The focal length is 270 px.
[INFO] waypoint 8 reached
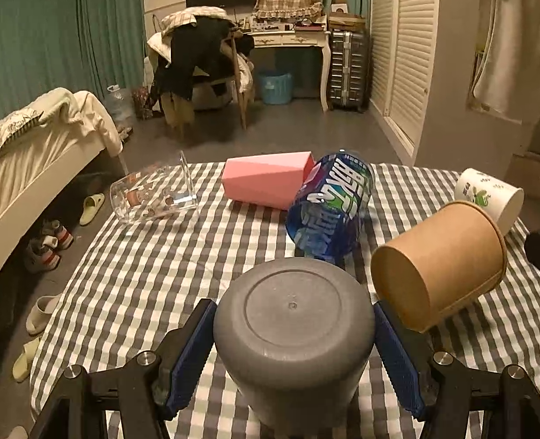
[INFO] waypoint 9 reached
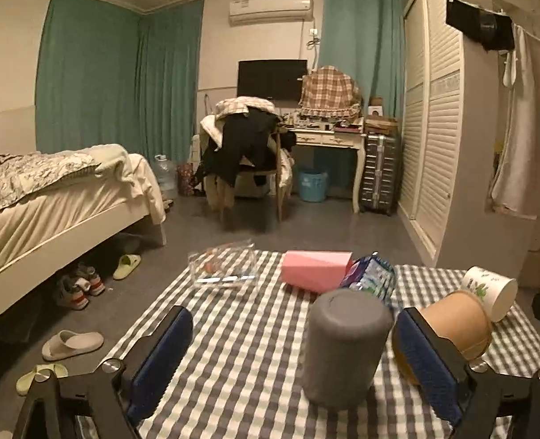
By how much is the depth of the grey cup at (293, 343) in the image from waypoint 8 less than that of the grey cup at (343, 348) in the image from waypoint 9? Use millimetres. 92 mm
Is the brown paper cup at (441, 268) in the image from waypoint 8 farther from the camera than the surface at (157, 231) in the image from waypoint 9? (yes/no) no
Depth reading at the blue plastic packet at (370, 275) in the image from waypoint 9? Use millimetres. about 306 mm
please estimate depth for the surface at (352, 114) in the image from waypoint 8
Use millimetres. about 2083 mm
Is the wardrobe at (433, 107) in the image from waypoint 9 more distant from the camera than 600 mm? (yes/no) yes
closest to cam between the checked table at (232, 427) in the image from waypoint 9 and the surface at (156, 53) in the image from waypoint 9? the checked table at (232, 427) in the image from waypoint 9
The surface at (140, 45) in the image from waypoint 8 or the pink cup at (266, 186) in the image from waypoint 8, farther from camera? the surface at (140, 45) in the image from waypoint 8
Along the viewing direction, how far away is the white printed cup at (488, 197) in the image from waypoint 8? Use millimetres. about 236 mm
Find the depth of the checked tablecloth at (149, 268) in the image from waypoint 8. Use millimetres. about 251 mm
